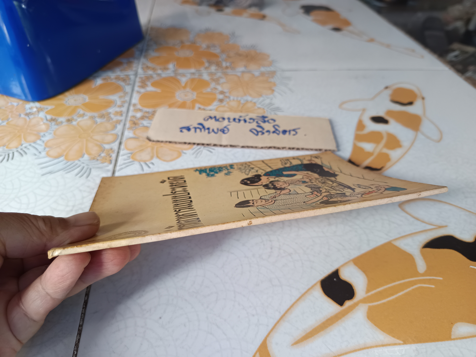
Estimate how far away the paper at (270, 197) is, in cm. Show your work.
Edges: (49, 250), (446, 187)
True span ≈ 25.7 cm
Apparent span = √((446 - 49)² + (250 - 187)²) = 402 px
Focal length ≈ 330 px
Distance = focal length · true span / apparent span = 330 · 25.7 / 402 = 21.1 cm
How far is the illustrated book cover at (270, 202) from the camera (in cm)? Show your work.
Edges: (49, 249), (446, 187)
True span ≈ 25.7 cm
Apparent span = √((446 - 49)² + (249 - 187)²) = 402 px
Distance = focal length · true span / apparent span = 330 · 25.7 / 402 = 21.1 cm
